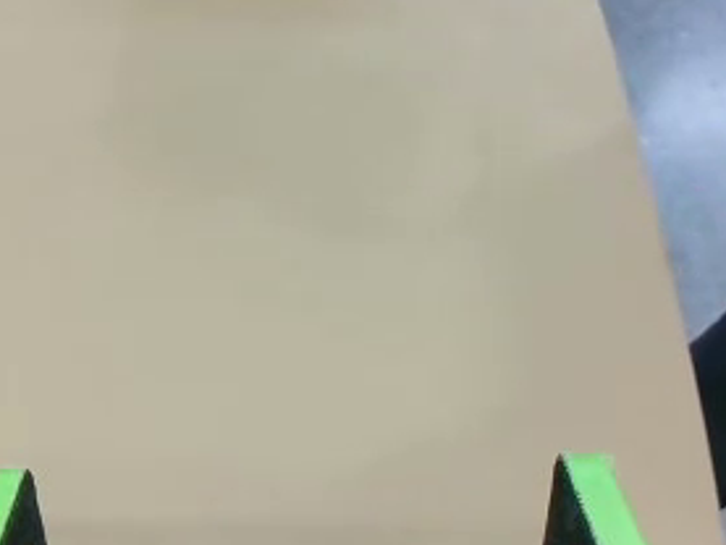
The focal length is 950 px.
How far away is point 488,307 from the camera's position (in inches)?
22.59

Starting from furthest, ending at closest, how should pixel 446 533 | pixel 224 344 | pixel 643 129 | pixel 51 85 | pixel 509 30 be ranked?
pixel 643 129 → pixel 509 30 → pixel 51 85 → pixel 224 344 → pixel 446 533

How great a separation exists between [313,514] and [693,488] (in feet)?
0.719

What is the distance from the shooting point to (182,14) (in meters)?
0.669

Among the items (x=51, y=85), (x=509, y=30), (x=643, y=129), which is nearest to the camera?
(x=51, y=85)

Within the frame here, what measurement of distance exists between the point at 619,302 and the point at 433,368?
0.419 ft

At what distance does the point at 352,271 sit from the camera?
0.578m

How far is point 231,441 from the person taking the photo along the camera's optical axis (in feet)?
1.711

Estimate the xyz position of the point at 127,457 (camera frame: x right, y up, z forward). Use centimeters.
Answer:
(-12.9, -10.3, 51.1)

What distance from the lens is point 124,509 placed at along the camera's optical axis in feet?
1.629

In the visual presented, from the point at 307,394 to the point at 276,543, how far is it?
8.8cm

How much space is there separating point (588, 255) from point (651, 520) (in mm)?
173

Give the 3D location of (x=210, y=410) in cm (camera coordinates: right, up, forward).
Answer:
(-8.4, -7.8, 52.9)

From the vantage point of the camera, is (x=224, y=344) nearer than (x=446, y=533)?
No

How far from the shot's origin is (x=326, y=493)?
51.1 cm

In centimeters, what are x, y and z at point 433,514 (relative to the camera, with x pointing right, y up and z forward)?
(4.0, -13.2, 51.0)

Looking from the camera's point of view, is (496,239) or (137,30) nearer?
(496,239)

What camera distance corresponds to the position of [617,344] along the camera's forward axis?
1.864ft

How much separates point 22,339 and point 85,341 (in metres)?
0.039

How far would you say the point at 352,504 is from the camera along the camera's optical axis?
0.509 m

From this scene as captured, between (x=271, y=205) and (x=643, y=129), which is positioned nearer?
(x=271, y=205)

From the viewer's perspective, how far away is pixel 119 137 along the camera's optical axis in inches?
24.12

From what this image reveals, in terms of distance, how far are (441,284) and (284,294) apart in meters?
0.095
